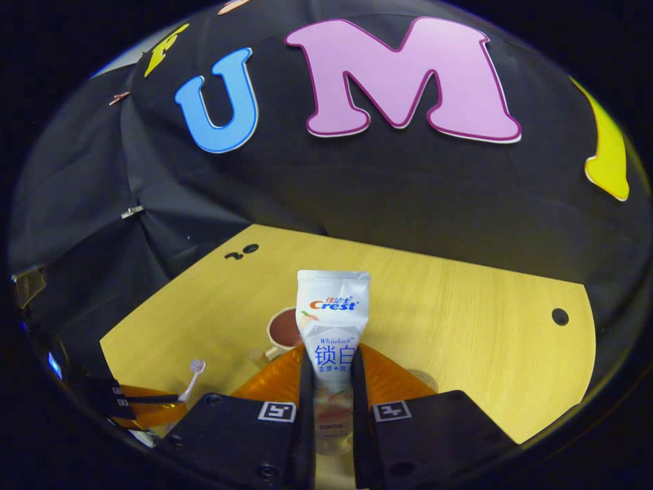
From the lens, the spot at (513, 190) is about 273 millimeters away.
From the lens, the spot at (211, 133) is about 471 millimeters away.
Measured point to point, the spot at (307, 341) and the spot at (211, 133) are 627 millimeters apart.
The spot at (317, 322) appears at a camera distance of 126 millimeters.
